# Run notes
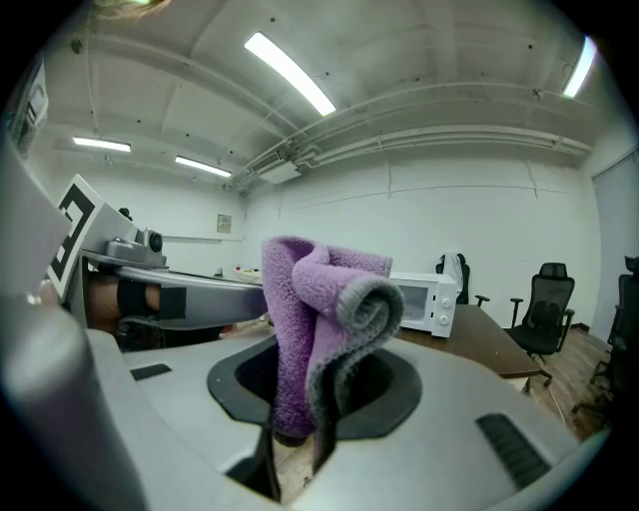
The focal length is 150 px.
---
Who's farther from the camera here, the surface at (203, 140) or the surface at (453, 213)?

the surface at (203, 140)

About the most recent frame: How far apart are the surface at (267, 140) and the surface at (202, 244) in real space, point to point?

327 cm

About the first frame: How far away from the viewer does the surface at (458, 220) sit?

172 cm

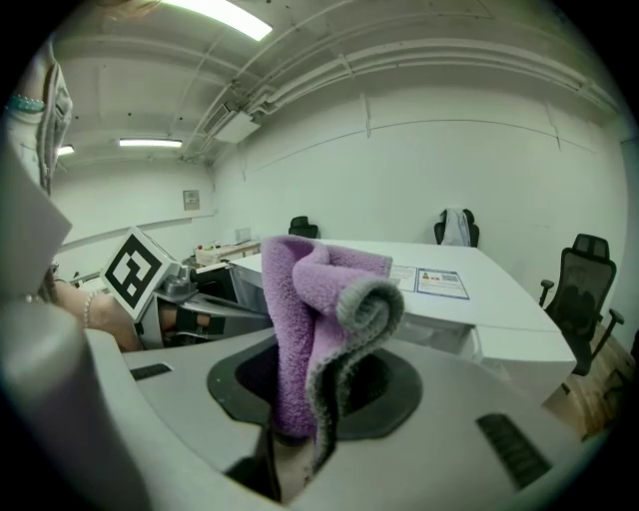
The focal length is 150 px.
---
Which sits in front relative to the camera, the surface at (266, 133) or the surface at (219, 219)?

the surface at (266, 133)

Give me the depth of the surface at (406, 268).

17 cm

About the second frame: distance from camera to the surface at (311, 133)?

191 cm

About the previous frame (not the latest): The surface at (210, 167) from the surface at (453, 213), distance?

437 cm

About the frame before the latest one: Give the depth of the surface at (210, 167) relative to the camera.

241 cm

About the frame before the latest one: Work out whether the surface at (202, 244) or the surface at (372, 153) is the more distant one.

the surface at (202, 244)

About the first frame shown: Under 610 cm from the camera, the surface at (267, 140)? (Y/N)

Y

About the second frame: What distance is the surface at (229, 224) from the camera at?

354 cm

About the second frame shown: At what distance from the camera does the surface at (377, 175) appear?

160 cm

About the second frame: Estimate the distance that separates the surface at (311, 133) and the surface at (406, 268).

253 cm

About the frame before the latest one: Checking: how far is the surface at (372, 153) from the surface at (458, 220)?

188 cm

